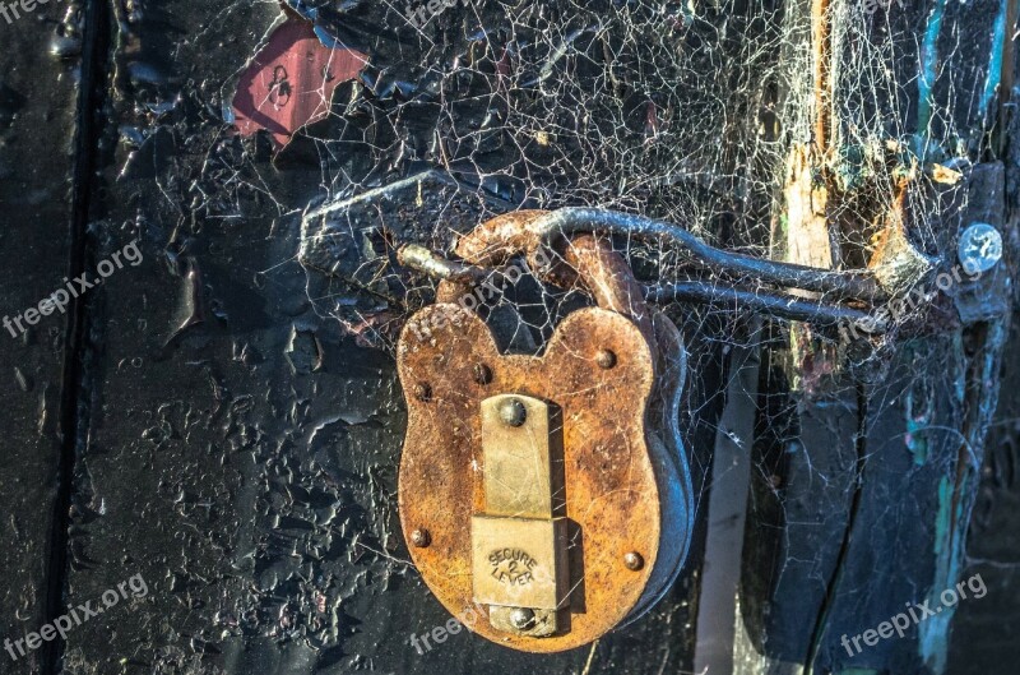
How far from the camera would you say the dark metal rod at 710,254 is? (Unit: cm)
34.2 centimeters.
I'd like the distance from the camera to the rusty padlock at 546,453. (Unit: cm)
33.0 centimeters.
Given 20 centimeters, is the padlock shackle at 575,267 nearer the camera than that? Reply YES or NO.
NO.
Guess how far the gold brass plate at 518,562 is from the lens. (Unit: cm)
33.1 centimeters.
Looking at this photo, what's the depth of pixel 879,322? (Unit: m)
0.365 meters.
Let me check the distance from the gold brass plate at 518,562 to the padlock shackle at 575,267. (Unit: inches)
2.7 inches.
